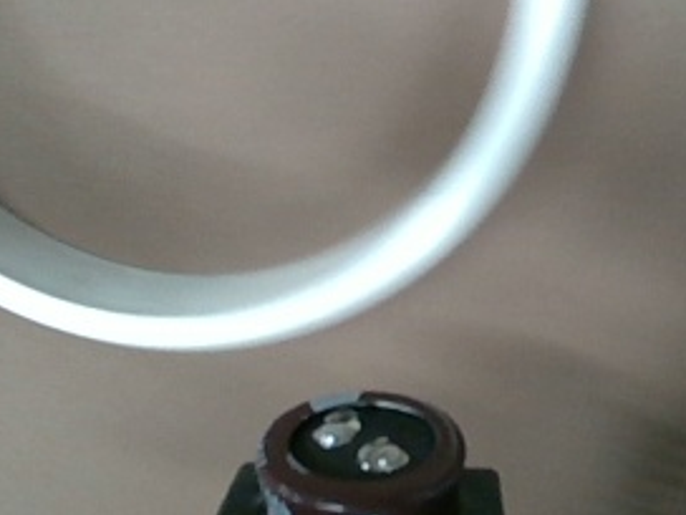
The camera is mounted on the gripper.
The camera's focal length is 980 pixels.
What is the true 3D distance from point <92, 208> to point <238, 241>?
Straight line: 3.4 centimetres.

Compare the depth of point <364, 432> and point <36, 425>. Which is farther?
Point <36, 425>, by depth.

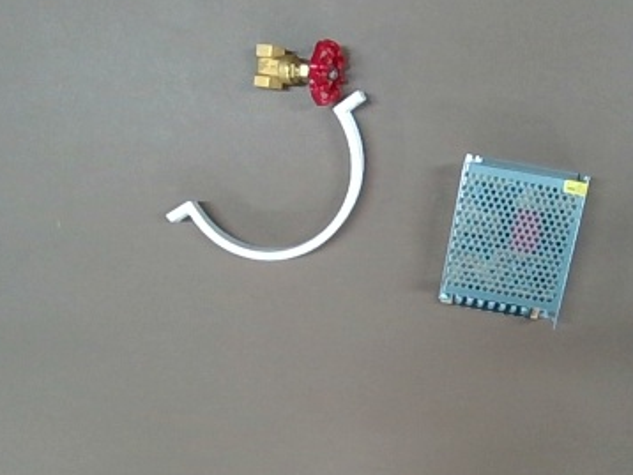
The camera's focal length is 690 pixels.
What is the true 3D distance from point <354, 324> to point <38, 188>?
Straight line: 31.1 centimetres.

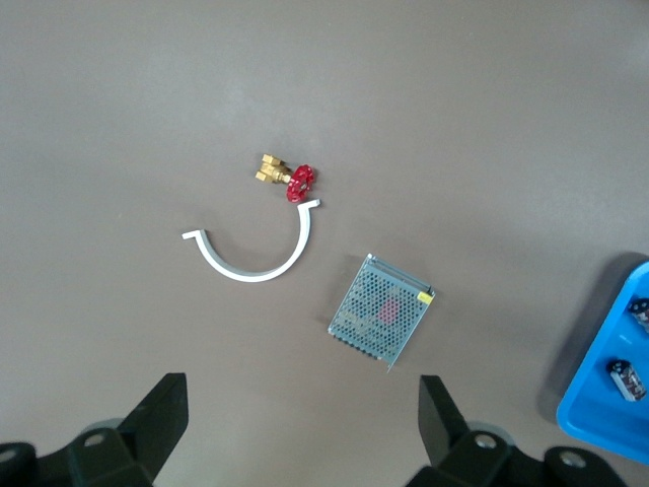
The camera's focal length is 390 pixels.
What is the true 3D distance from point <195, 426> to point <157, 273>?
Straight line: 25.9 centimetres.

